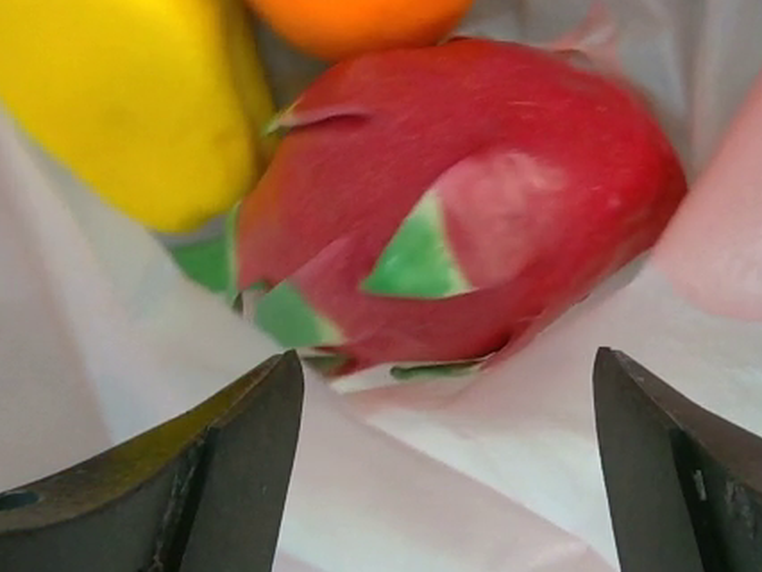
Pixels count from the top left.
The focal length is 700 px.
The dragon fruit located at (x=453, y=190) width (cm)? 11 cm.
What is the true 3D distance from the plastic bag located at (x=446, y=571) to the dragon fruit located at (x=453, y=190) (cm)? 17 cm.
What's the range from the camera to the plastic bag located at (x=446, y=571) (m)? 0.27 m.
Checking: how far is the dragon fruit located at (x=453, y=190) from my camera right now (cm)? 16 cm.
